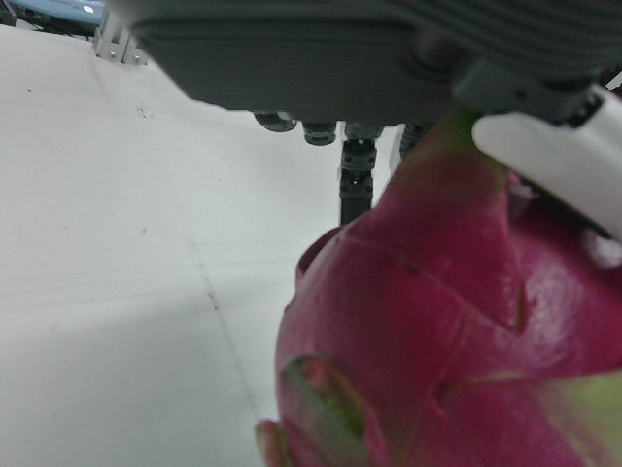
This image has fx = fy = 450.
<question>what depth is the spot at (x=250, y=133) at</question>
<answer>65.8 cm.</answer>
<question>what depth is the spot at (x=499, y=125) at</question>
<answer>7.9 cm.</answer>
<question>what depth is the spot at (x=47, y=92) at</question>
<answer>49.7 cm.</answer>
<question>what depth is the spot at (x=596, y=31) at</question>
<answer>6.1 cm.</answer>
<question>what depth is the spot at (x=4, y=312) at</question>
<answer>33.0 cm.</answer>
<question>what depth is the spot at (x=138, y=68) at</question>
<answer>61.6 cm.</answer>
